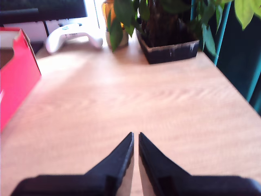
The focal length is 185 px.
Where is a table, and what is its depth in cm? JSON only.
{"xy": [163, 102], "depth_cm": 33.4}
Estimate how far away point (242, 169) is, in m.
0.233
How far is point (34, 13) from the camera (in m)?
0.385
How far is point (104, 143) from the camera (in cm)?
27.9
